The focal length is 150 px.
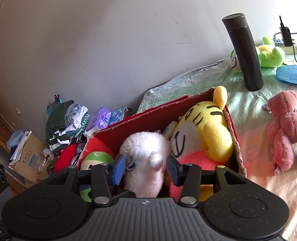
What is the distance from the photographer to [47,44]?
603 millimetres

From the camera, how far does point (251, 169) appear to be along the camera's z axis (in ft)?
0.666

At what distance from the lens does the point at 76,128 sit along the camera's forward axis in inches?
26.24

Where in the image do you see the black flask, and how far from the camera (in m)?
(243, 52), 0.267 m

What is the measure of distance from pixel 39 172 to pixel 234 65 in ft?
4.214

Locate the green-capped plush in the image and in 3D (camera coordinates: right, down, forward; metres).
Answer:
(97, 159), at (-0.093, 0.071, 0.255)

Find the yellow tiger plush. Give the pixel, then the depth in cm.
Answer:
[203, 127], 15.4 cm

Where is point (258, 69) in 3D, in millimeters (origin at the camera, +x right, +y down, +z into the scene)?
(278, -129, 280)

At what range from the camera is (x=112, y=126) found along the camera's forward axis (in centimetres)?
30.9

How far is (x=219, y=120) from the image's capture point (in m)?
0.159

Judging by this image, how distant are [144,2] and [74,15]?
334mm

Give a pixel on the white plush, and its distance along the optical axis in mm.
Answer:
[144, 149], 187 mm

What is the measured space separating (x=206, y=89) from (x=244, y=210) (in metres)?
0.432

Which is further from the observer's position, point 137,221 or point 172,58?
point 172,58

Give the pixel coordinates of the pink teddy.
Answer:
(284, 129)

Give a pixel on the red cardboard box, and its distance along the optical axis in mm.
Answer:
(234, 143), 130 mm

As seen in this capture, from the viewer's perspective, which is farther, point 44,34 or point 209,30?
point 44,34

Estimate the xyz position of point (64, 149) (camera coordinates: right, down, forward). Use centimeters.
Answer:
(-42.9, 14.7, 65.1)

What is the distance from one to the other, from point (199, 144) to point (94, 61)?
67.1 cm

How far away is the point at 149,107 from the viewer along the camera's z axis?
55.5 cm

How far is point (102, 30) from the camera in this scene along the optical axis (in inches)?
21.08

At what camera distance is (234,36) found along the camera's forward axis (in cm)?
25.3

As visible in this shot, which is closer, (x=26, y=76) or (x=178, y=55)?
(x=178, y=55)
